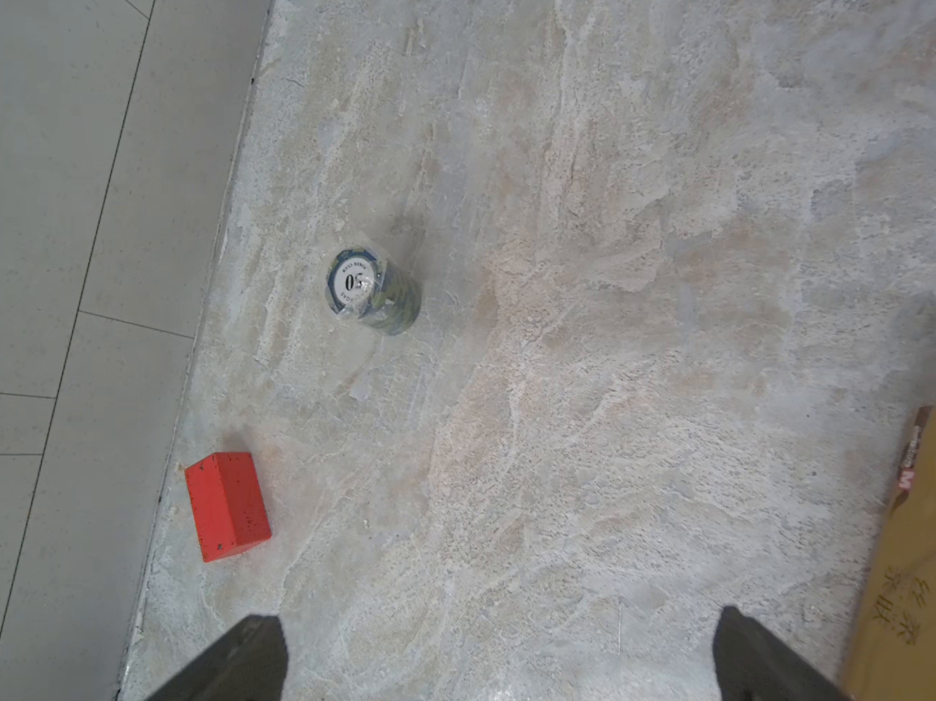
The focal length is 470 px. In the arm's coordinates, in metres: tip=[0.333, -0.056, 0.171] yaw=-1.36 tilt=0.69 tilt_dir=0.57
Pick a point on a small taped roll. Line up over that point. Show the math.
Small taped roll: at (372, 291)
Going straight down, the gripper lands at: (588, 518)
Offset right in the picture ≈ -0.108 m
Offset up in the picture ≈ 0.113 m
Picture right, in the arm's axes = (cos(yaw), sin(yaw)) = (cos(-1.36), sin(-1.36)) = (0.209, -0.978)
Picture up, in the arm's axes = (-sin(yaw), cos(yaw)) = (0.978, 0.209)
Move = offset right · picture right + offset up · picture up = -0.108 · (0.209, -0.978) + 0.113 · (0.978, 0.209) = (0.088, 0.129) m
Goal = tip + move = (0.333, -0.056) + (0.088, 0.129) = (0.421, 0.073) m
Distance to move = √(0.088² + 0.129²) = 0.156 m
Lined up already (within 0.02 m)? 0.156 ≥ 0.02, so no
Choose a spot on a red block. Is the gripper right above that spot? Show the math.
Red block: at (227, 510)
Going straight down, the gripper lands at: (588, 518)
Offset right in the picture ≈ -0.216 m
Offset up in the picture ≈ 0.000 m
Picture right, in the arm's axes = (cos(yaw), sin(yaw)) = (cos(-1.36), sin(-1.36)) = (0.209, -0.978)
Picture up, in the arm's axes = (-sin(yaw), cos(yaw)) = (0.978, 0.209)
Move = offset right · picture right + offset up · picture up = -0.216 · (0.209, -0.978) + 0.000 · (0.978, 0.209) = (-0.045, 0.211) m
Goal = tip + move = (0.333, -0.056) + (-0.045, 0.211) = (0.288, 0.155) m
Distance to move = √((-0.045)² + 0.211²) = 0.216 m
Lined up (within 0.02 m)? 0.216 ≥ 0.02, so no
